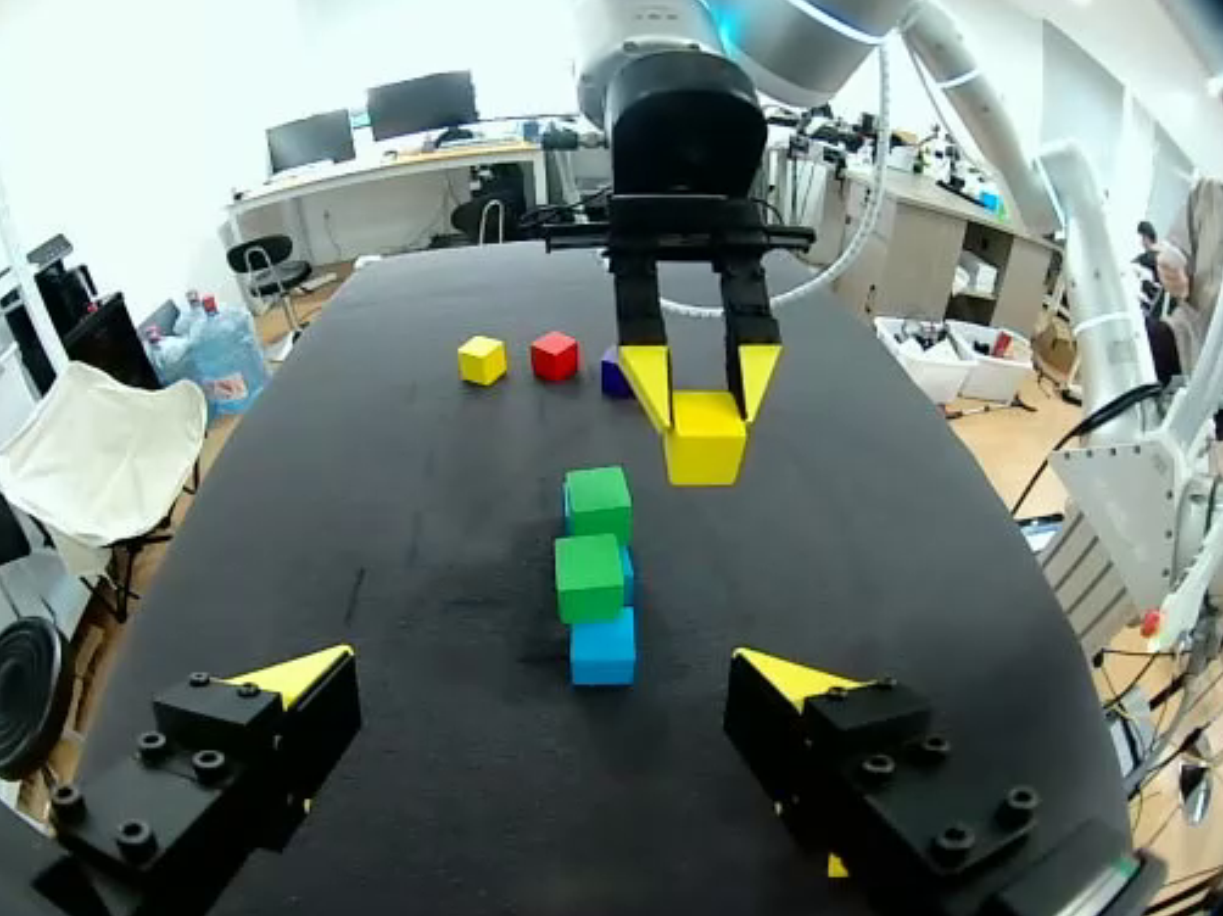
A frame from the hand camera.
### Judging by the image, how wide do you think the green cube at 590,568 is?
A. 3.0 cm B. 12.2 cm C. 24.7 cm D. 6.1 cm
A. 3.0 cm

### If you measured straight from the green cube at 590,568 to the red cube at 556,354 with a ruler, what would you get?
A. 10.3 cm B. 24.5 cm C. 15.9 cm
B. 24.5 cm

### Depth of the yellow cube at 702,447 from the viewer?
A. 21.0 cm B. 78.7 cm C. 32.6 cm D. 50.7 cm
A. 21.0 cm

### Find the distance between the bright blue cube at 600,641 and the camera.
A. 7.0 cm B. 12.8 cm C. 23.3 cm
C. 23.3 cm

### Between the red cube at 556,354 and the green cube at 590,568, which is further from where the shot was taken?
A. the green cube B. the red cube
B. the red cube

